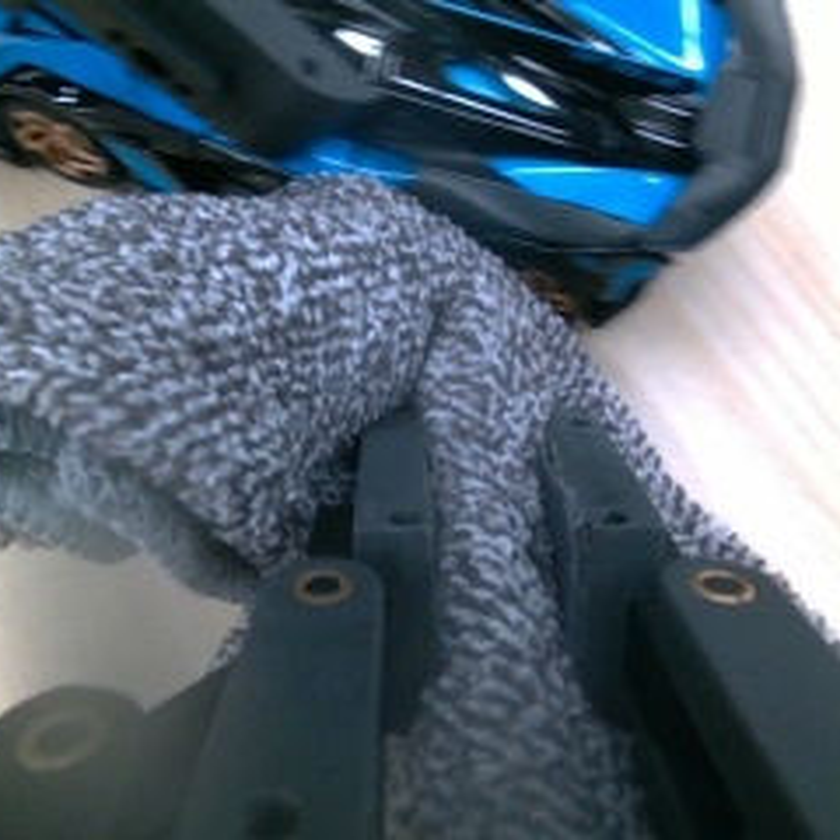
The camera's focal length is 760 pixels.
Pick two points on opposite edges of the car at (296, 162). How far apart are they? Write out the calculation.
True size ≈ 14.0 cm
Endpoints: (5, 162), (778, 162)
Apparent size = 778 - 5 = 773 px
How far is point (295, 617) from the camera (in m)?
0.062
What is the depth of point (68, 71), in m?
0.126
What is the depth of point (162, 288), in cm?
6.6
